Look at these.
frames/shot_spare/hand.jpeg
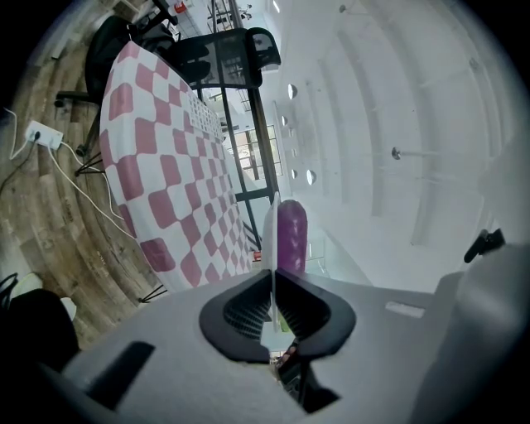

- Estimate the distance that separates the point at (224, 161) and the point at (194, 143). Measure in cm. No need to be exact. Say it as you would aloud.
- Thirty-one centimetres.
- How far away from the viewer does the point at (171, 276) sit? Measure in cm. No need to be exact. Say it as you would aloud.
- Twenty-five centimetres.
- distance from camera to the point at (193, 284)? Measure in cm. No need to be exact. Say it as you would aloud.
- Twenty-nine centimetres.
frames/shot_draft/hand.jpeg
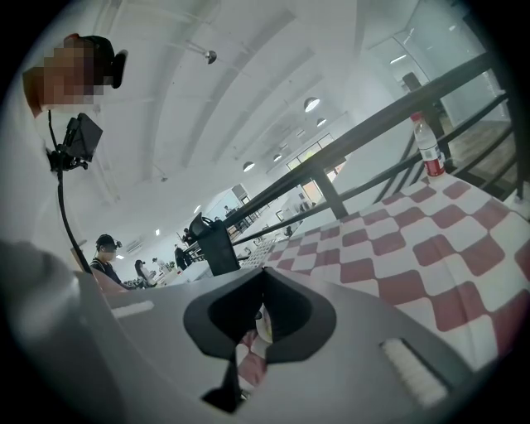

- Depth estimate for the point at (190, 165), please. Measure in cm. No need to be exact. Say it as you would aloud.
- Four hundred twenty-eight centimetres.
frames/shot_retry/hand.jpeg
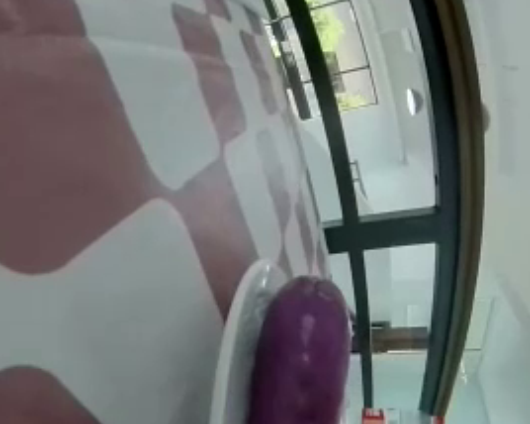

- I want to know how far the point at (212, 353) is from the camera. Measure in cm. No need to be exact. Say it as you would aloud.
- Twelve centimetres.
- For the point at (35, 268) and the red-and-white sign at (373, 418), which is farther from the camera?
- The red-and-white sign at (373, 418).
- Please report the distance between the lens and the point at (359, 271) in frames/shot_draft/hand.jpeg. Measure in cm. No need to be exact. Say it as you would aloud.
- Twenty-five centimetres.
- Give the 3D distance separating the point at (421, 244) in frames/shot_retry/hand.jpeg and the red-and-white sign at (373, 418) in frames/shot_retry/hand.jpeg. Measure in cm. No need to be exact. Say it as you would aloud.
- Forty-one centimetres.
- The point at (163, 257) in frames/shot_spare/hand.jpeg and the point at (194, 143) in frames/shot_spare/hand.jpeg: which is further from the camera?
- The point at (194, 143) in frames/shot_spare/hand.jpeg.
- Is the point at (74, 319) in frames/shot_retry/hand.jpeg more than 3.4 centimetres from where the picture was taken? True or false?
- True.
